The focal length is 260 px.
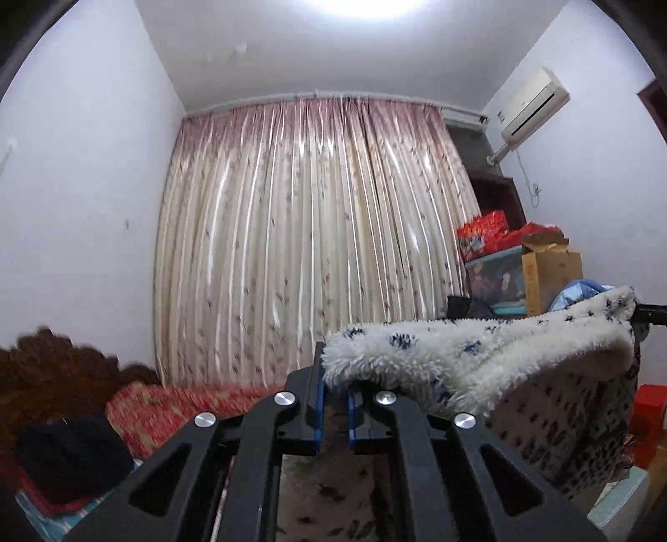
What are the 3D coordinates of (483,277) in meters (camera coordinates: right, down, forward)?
(0.902, -0.039, 1.371)

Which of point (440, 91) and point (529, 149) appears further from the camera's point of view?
point (440, 91)

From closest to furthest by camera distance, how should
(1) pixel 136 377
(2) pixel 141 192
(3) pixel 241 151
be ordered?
(1) pixel 136 377 < (2) pixel 141 192 < (3) pixel 241 151

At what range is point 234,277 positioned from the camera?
158.6 cm

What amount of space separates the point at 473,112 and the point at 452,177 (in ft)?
3.75

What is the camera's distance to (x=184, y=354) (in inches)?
58.83

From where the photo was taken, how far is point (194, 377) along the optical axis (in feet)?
4.81

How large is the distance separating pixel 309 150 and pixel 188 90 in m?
1.46

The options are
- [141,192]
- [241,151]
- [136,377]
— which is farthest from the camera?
[241,151]

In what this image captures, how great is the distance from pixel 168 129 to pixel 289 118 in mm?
1120

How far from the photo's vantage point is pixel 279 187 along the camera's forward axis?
1.70m

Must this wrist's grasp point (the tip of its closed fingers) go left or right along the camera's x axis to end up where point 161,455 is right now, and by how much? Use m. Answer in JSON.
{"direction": "left", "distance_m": 0.050}

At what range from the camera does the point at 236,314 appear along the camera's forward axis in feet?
5.07

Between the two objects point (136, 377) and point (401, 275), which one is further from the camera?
point (401, 275)

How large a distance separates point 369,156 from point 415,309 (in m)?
1.16

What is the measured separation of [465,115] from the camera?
2014mm

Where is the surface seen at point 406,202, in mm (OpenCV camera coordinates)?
(504, -571, 1690)

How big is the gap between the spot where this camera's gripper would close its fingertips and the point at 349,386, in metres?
0.04

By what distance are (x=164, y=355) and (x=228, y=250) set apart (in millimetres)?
874

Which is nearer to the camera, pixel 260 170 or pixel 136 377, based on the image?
pixel 136 377

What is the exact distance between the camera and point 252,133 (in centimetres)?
181.1

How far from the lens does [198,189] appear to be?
5.610 feet

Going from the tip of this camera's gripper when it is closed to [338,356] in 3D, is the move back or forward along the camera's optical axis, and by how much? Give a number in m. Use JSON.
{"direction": "back", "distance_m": 0.030}

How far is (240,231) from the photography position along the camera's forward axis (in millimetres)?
1640

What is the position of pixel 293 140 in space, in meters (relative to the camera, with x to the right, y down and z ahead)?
(-0.325, -1.133, 1.785)

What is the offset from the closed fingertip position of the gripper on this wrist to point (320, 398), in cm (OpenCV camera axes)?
(-0.5, 0.6, -4.6)

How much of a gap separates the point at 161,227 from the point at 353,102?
6.345 feet
